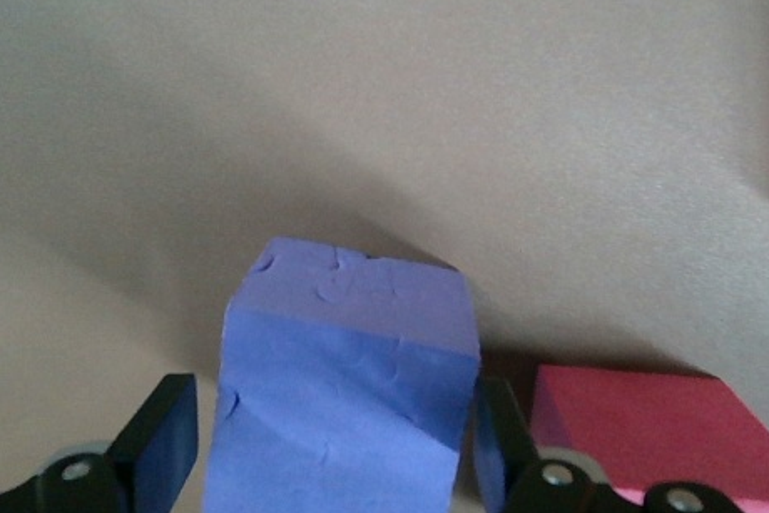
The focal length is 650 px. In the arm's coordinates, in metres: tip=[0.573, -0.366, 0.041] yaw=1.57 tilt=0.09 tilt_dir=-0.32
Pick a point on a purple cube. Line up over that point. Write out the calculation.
Purple cube: pixel (338, 396)
Going straight down, the gripper lands at: (335, 424)
Gap right in the picture ≈ 0.002 m
Gap up in the picture ≈ 0.013 m
Picture right, in the arm's axes = (cos(yaw), sin(yaw)) = (cos(1.57), sin(1.57)) = (0.001, 1.000)
Picture up, in the arm's axes = (-sin(yaw), cos(yaw)) = (-1.000, 0.001)
Move = gap right × picture right + gap up × picture up = 0.002 × (0.001, 1.000) + 0.013 × (-1.000, 0.001) = (-0.013, 0.002) m
Target = tip + move = (0.573, -0.366) + (-0.013, 0.002) = (0.560, -0.364) m
Length of the move = √((-0.013)² + 0.002²) = 0.013 m
Already lined up (within 0.02 m)? 0.013 < 0.02, so yes
